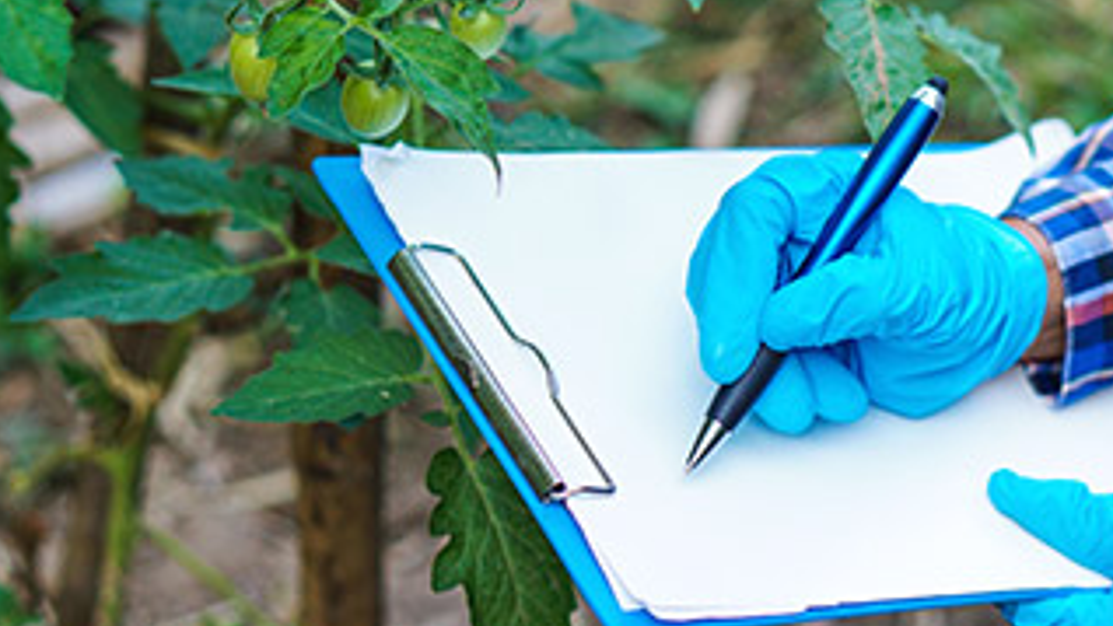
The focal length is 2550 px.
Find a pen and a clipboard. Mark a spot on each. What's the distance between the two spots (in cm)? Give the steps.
Pen: at (831, 250), depth ~ 77.8 cm
Clipboard: at (764, 487), depth ~ 75.8 cm
Difference across the image ~ 7.4 cm
Depth difference = 77.8 - 75.8 = 2.0 cm
Distance = sqrt(difference across the image**2 + depth difference**2) = sqrt(7.4**2 + 2.0**2) = 7.7 cm
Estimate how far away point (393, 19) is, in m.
0.705
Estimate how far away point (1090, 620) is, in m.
0.775
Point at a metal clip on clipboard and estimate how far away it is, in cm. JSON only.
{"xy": [488, 365], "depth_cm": 73.3}
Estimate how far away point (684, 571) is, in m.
0.713
